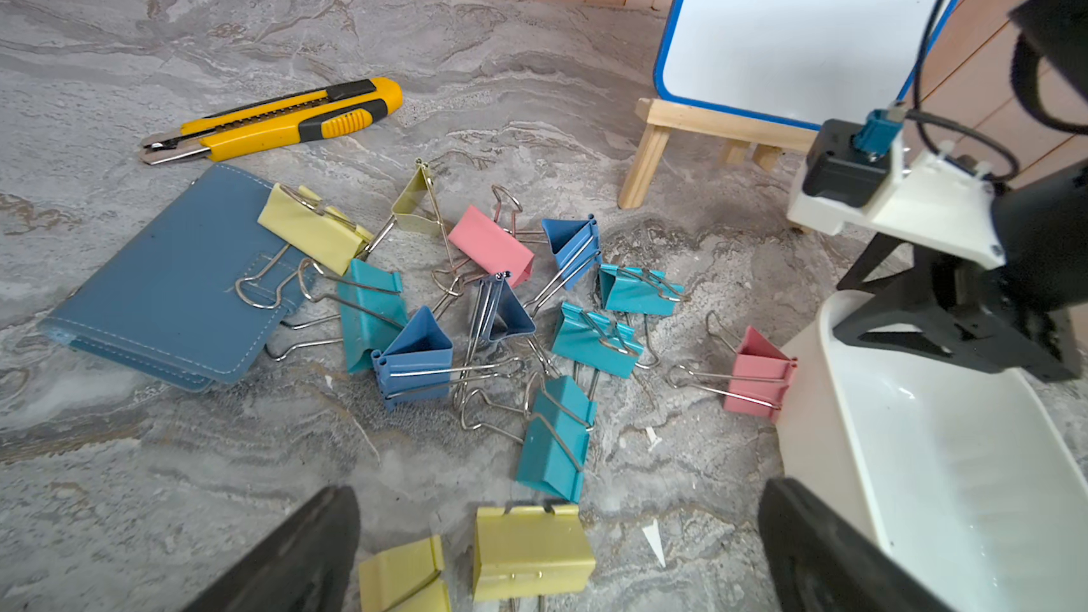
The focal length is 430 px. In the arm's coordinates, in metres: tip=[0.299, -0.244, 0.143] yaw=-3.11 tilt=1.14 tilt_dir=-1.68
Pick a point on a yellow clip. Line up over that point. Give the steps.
Yellow clip: pixel (534, 556)
Where the gripper would land: (485, 546)
Offset right in the picture ≈ 0.021 m
Offset up in the picture ≈ -0.004 m
Picture right, in the arm's axes = (cos(yaw), sin(yaw)) = (cos(-3.11), sin(-3.11)) = (-1.000, -0.032)
Picture up, in the arm's axes = (-sin(yaw), cos(yaw)) = (0.032, -1.000)
Move = offset right * picture right + offset up * picture up = 0.021 * (-1.000, -0.032) + (-0.004) * (0.032, -1.000) = (-0.021, 0.003) m
Target = tip + move = (0.299, -0.244) + (-0.021, 0.003) = (0.278, -0.241) m
Length of the move = sqrt((-0.021)^2 + 0.003^2) = 0.021 m
Lined up already (within 0.02 m)? 0.021 >= 0.02, so no
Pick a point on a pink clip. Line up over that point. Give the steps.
Pink clip: pixel (500, 254)
Where the gripper would land: (485, 546)
Offset right in the picture ≈ -0.006 m, after correcting for the viewing angle (in raw pixels, the point is right of the landing spot)
Offset up in the picture ≈ 0.137 m
Picture right, in the arm's axes = (cos(yaw), sin(yaw)) = (cos(-3.11), sin(-3.11)) = (-1.000, -0.032)
Picture up, in the arm's axes = (-sin(yaw), cos(yaw)) = (0.032, -1.000)
Move = offset right * picture right + offset up * picture up = -0.006 * (-1.000, -0.032) + 0.137 * (0.032, -1.000) = (0.010, -0.137) m
Target = tip + move = (0.299, -0.244) + (0.010, -0.137) = (0.309, -0.381) m
Length of the move = sqrt(0.010^2 + (-0.137)^2) = 0.137 m
Lined up already (within 0.02 m)? 0.137 >= 0.02, so no
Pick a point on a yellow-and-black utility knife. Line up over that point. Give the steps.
Yellow-and-black utility knife: pixel (322, 113)
Where the gripper would land: (485, 546)
Offset right in the picture ≈ -0.131 m
Offset up in the picture ≈ 0.223 m
Picture right, in the arm's axes = (cos(yaw), sin(yaw)) = (cos(-3.11), sin(-3.11)) = (-1.000, -0.032)
Picture up, in the arm's axes = (-sin(yaw), cos(yaw)) = (0.032, -1.000)
Move = offset right * picture right + offset up * picture up = -0.131 * (-1.000, -0.032) + 0.223 * (0.032, -1.000) = (0.138, -0.219) m
Target = tip + move = (0.299, -0.244) + (0.138, -0.219) = (0.437, -0.463) m
Length of the move = sqrt(0.138^2 + (-0.219)^2) = 0.259 m
Lined up already (within 0.02 m)? 0.259 >= 0.02, so no
